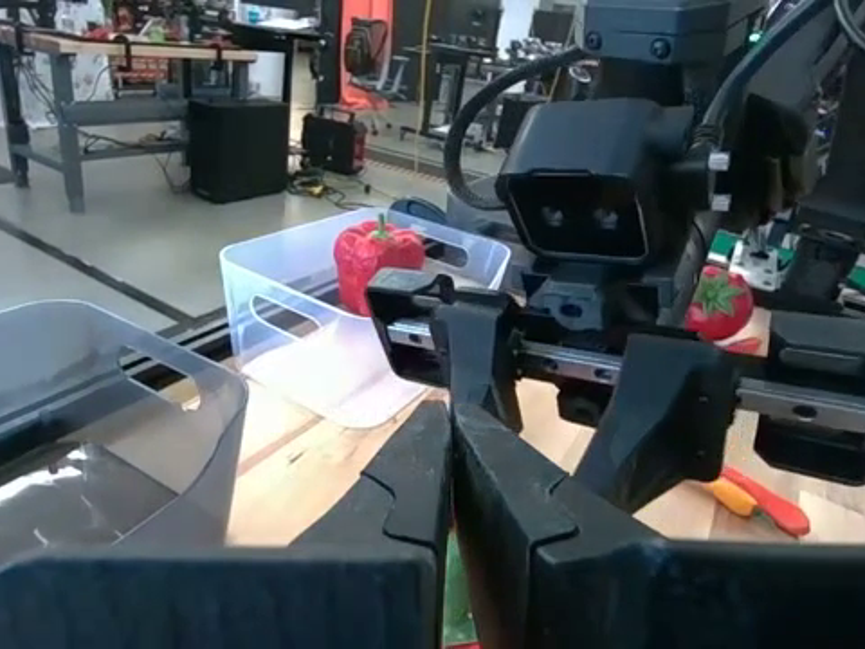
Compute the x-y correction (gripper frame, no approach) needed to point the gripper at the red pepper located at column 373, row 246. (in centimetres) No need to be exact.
You'd move 3 centimetres to the left and 4 centimetres down.
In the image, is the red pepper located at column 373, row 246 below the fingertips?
No.
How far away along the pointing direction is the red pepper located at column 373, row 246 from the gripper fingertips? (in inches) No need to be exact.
Approx. 14 inches.
